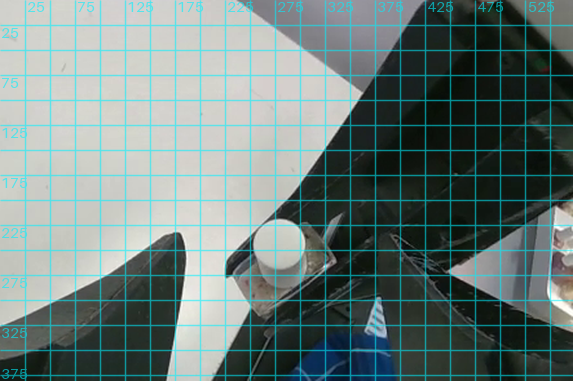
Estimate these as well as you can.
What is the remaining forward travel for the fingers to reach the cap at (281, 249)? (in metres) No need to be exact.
0.01

